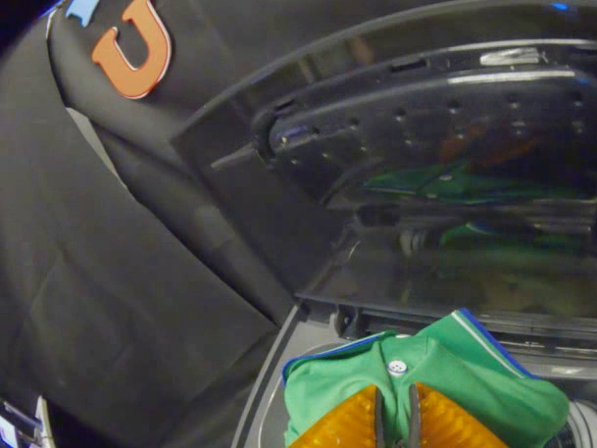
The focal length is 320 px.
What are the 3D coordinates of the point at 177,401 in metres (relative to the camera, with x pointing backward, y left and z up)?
(-1.052, 0.584, -0.785)

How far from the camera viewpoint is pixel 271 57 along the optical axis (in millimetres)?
457

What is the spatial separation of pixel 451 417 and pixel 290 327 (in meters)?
0.222

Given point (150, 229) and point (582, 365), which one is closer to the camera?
point (582, 365)

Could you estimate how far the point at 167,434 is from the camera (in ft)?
3.352

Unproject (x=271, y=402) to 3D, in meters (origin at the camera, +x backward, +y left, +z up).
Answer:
(-0.240, 0.038, -0.177)

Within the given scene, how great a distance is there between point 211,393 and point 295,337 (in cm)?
113.1

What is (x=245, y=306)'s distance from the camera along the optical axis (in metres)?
1.035

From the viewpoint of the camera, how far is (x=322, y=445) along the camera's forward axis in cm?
8.0

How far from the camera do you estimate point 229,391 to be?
114.3 cm

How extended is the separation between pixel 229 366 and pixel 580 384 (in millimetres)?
1203

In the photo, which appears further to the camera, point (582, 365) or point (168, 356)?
point (168, 356)

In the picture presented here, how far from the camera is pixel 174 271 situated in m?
0.913

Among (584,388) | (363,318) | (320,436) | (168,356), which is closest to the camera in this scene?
(320,436)

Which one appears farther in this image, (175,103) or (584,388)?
(175,103)

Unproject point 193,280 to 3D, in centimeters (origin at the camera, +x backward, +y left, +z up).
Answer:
(-94.2, 34.0, -18.7)

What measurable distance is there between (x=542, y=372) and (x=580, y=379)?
0.029m

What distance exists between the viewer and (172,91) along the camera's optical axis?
0.605m

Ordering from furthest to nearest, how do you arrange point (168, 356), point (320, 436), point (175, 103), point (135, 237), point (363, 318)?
point (168, 356) > point (135, 237) > point (175, 103) > point (363, 318) > point (320, 436)

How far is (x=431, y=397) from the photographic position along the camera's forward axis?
99 mm

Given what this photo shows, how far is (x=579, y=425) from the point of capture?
4.17 inches

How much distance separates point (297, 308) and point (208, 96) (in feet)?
1.702

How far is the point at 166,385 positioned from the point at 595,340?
4.317 ft
